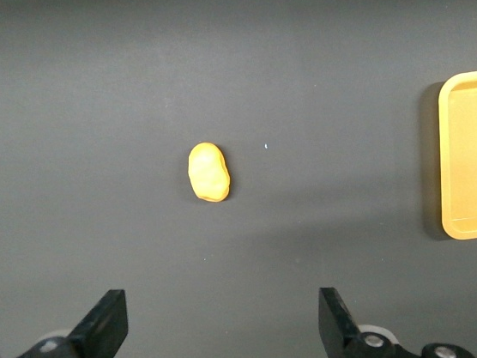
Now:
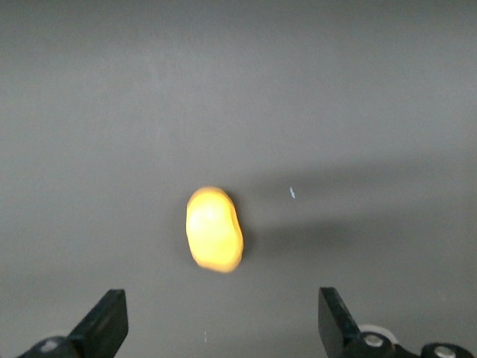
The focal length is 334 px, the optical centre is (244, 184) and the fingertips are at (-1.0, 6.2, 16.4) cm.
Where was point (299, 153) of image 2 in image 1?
[270, 116]
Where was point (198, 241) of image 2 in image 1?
[198, 180]
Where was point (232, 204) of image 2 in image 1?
[221, 155]
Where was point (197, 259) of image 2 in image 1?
[197, 194]
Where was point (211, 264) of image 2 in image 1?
[207, 198]
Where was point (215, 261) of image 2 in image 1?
[210, 195]
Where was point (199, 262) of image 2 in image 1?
[199, 196]
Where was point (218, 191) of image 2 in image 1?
[212, 145]
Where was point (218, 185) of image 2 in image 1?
[212, 142]
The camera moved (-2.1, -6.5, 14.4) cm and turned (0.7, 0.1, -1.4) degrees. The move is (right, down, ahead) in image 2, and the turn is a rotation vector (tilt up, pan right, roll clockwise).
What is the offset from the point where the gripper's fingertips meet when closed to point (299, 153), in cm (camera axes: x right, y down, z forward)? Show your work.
Match in image 1: (270, 116)
Lens distortion: small
Without the rotation = (270, 116) rotated by (-0.7, -0.1, 1.4) degrees = (271, 121)
Disparity in y = 121 − 153 = -32 px
Pixels from centre = 121 − 184 = -63 px
Depth = (focal length × move down − pixels from centre × move ahead) / disparity = (334 × (-6.5) − (-63) × 14.4) / (-32) = (-2171 − (-907.2)) / (-32) = -1263.8 / (-32) = 39.5 cm
Right of the camera = (x − centre x) × depth / focal length = (299 − 244) × 39.5 / 334 = 6.5 cm
Down from the camera = (y − centre y) × depth / focal length = (153 − 184) × 39.5 / 334 = -3.7 cm
Offset = (right, down, depth) − fingertips = (6.5, -3.7, 39.5) − (-1.0, 6.2, 16.4) = (7.5, -9.9, 23.1) cm
Between the fingers? no
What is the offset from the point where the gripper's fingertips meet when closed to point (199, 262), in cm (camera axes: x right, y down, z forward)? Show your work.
Match in image 1: (199, 196)
Lens distortion: small
Without the rotation = (199, 196) rotated by (-0.7, -0.1, 1.4) degrees = (198, 199)
Disparity in y = 199 − 262 = -63 px
Pixels from centre = 199 − 184 = 15 px
Depth = (focal length × move down − pixels from centre × move ahead) / disparity = (334 × (-6.5) − 15 × 14.4) / (-63) = (-2171 − 216) / (-63) = -2387 / (-63) = 37.9 cm
Right of the camera = (x − centre x) × depth / focal length = (199 − 244) × 37.9 / 334 = -5.1 cm
Down from the camera = (y − centre y) × depth / focal length = (262 − 184) × 37.9 / 334 = 8.9 cm
Offset = (right, down, depth) − fingertips = (-5.1, 8.9, 37.9) − (-1.0, 6.2, 16.4) = (-4.1, 2.7, 21.5) cm
Between the fingers? no
